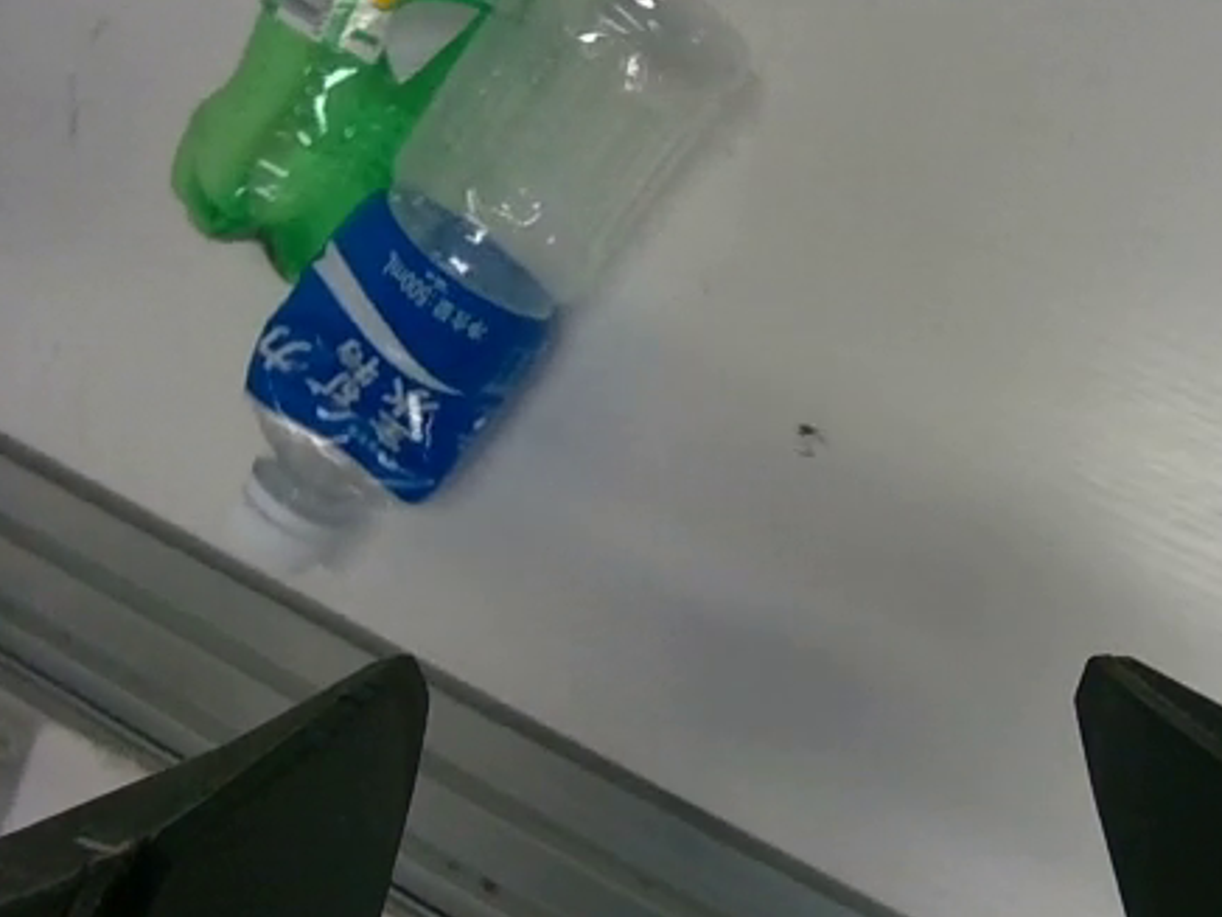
Operator: If sunlight bounced off a mirror at the blue label at pixel (x=396, y=363) and landed on the bottle at pixel (x=601, y=68), which way in the frame would the reflected light travel, right or left?
Robot: right
Operator: Trimming the picture from its right side, which would disappear sooner: the blue label at pixel (x=396, y=363) or the bottle at pixel (x=601, y=68)?
Robot: the bottle
